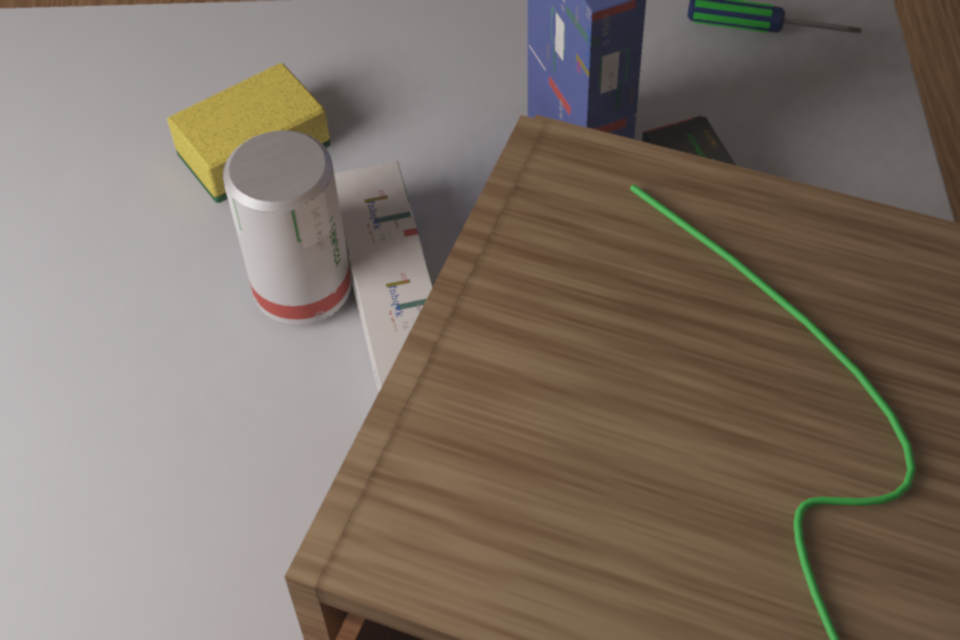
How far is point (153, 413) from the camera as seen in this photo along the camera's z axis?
35.03 inches

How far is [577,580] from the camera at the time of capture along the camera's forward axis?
599 mm

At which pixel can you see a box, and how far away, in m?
(383, 259), 0.912 m

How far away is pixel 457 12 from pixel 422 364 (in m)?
0.510

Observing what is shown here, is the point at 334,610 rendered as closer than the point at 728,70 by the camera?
Yes

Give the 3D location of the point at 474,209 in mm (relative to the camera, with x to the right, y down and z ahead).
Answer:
(-3, -57, 724)

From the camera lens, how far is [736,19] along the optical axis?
42.18 inches

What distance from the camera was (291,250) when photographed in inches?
33.89

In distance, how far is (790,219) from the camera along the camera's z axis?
715mm

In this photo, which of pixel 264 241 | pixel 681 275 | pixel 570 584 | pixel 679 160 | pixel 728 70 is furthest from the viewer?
pixel 728 70

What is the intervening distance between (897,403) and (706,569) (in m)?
0.126

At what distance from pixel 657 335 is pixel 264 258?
0.297 metres

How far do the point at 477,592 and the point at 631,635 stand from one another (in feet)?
0.220

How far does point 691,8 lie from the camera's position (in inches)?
42.37

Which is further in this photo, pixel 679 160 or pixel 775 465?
pixel 679 160

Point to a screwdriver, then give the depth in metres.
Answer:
[751, 16], 1.069 metres

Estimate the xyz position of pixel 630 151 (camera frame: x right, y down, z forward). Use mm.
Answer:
(80, -89, 746)

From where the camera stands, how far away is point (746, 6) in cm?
107.0

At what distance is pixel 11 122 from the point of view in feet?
3.434
